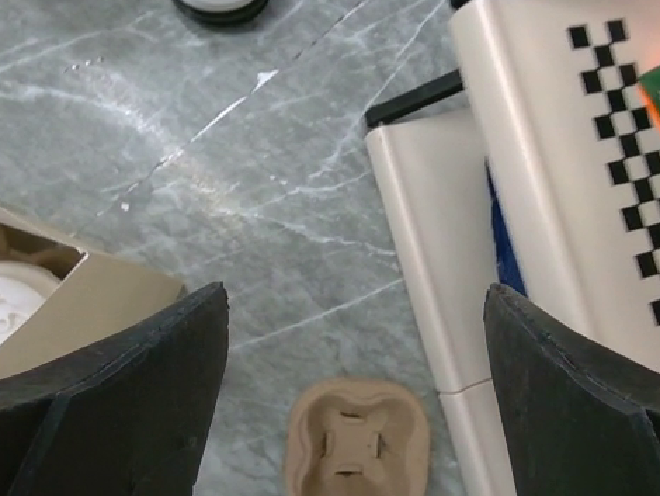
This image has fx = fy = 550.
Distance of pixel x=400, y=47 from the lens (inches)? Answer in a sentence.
From the lens, pixel x=400, y=47 is about 20.0 inches away.
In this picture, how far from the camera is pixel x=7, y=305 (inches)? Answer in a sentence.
Measured from the camera, pixel x=7, y=305 is 12.0 inches away.
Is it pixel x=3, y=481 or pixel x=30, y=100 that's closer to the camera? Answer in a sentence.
Of pixel x=3, y=481 and pixel x=30, y=100, the camera is closer to pixel x=3, y=481.
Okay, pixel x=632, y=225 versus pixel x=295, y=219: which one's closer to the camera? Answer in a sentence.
Looking at pixel x=632, y=225 and pixel x=295, y=219, the camera sits closer to pixel x=632, y=225.
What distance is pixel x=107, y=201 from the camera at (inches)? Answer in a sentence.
The depth of pixel x=107, y=201 is 18.2 inches.
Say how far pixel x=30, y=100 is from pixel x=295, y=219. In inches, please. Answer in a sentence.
The actual distance between pixel x=30, y=100 and pixel x=295, y=219 is close to 9.3 inches.
